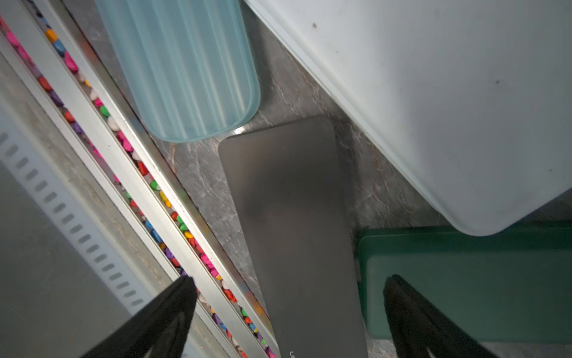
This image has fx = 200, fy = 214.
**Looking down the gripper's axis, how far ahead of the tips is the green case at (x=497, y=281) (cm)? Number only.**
1.7

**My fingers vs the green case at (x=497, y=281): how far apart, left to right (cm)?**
12.3 right

